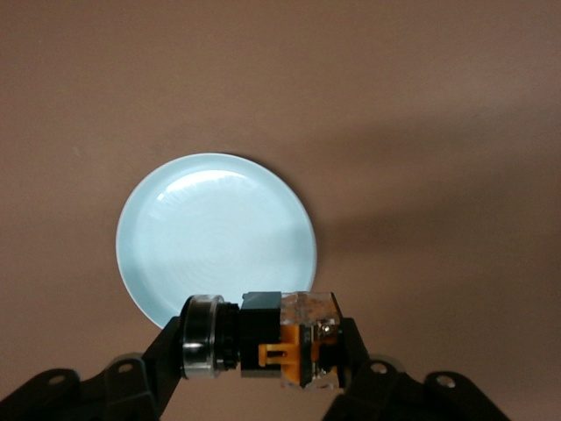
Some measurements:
Query: Depth estimate for the spot at (249, 68), please. Measure in inches. Number only.
Result: 11.8
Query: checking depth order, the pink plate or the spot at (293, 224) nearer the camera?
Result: No pink plate in view.
Query: Report the depth value at the spot at (403, 67). Measure in inches. Number only.
Result: 11.5
Query: Find a blue plate. Give the pixel, then the depth in inches.
Result: (216, 232), 12.7 inches
Query: Can you see the orange switch?
Result: Yes.
